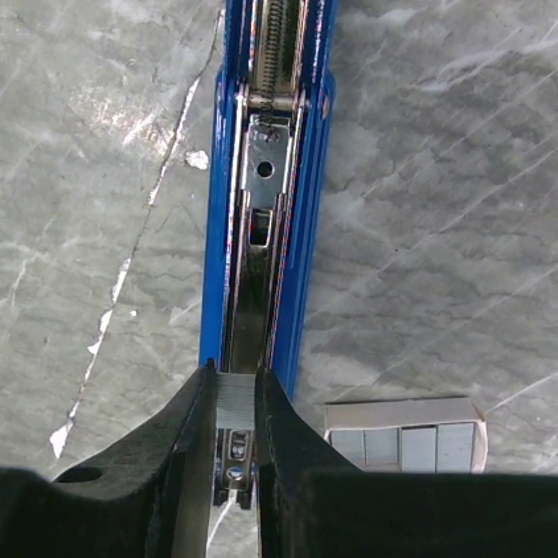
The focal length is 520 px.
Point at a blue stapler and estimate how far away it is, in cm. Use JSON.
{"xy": [275, 89], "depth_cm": 11.9}
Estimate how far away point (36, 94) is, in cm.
15.0
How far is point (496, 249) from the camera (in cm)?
16.2
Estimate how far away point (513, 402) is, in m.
0.193
